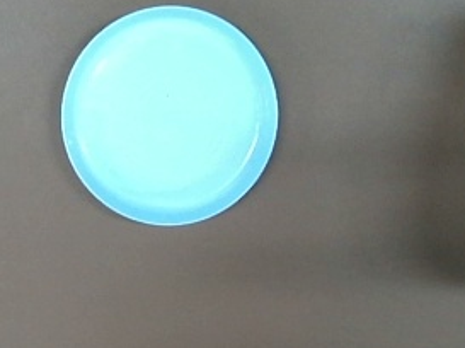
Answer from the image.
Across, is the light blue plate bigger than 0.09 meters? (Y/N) Y
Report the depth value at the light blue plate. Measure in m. 0.570
